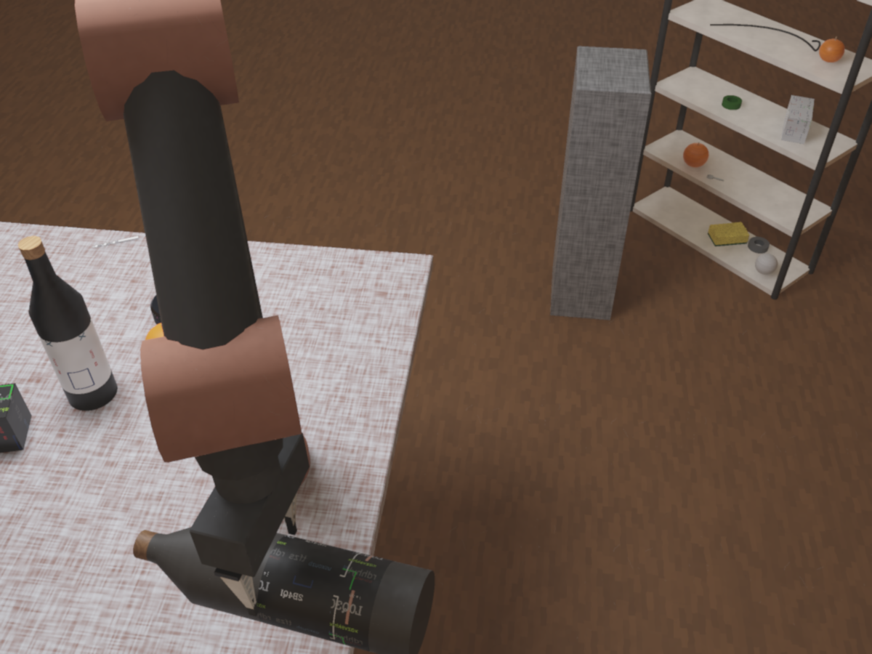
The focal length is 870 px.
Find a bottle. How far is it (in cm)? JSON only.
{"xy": [310, 590], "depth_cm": 82.9}
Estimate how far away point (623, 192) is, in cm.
226.9
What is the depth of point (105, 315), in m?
1.500
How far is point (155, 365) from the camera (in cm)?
64.4
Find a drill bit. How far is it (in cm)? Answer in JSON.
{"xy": [117, 241], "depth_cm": 163.9}
